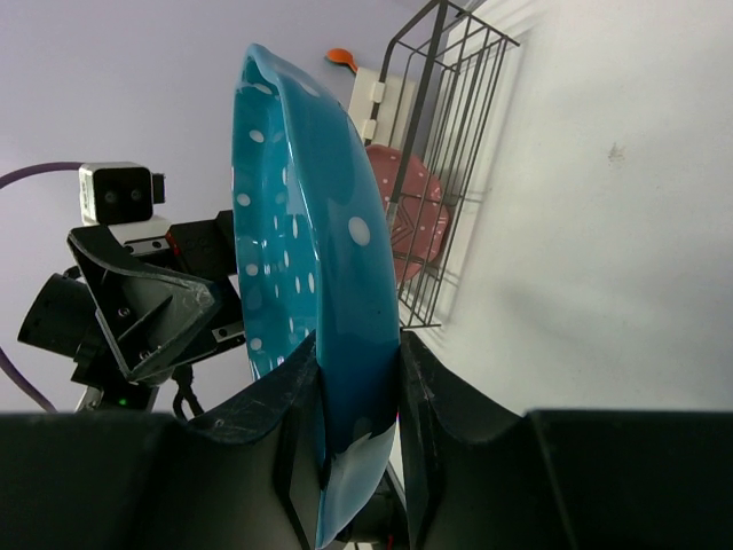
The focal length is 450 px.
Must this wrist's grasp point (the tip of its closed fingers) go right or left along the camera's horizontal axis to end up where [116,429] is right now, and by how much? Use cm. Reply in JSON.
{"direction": "left", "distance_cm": 1.9}

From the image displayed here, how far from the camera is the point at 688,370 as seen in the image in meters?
0.259

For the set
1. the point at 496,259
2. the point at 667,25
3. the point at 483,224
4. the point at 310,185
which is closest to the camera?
the point at 310,185

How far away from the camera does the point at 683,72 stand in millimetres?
303

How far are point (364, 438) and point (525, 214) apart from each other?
38.9 cm

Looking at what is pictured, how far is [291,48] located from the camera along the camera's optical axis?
0.762 metres

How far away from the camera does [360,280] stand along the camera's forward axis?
114 mm

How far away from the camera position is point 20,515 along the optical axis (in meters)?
0.030

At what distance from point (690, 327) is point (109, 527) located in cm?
31.6

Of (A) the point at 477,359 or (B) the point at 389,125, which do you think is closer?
(A) the point at 477,359

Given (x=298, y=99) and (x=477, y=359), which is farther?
(x=477, y=359)

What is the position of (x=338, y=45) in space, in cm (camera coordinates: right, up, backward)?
(-4.1, 39.4, -77.5)

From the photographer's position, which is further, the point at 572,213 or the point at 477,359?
the point at 477,359

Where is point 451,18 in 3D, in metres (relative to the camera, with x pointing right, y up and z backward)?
(0.153, 0.434, -0.764)

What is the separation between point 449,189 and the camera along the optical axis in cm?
63.9

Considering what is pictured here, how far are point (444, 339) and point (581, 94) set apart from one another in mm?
314

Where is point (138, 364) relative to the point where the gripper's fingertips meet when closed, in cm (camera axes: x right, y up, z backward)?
(-12.6, -3.1, -10.3)

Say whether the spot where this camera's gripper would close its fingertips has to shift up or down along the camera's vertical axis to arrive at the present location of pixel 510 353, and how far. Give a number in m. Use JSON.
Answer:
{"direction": "down", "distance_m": 0.057}

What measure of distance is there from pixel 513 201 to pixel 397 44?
0.420 metres

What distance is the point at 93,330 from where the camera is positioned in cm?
33.0

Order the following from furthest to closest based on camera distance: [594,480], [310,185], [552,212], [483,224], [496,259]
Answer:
[483,224] → [496,259] → [552,212] → [310,185] → [594,480]

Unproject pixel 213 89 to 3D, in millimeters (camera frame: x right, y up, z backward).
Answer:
(-248, 306, -748)

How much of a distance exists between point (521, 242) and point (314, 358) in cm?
38.4

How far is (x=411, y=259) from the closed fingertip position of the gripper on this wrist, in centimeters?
50.4

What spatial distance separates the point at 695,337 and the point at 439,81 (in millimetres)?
601

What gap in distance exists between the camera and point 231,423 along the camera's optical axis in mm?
71

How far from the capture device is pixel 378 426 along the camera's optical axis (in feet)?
0.397
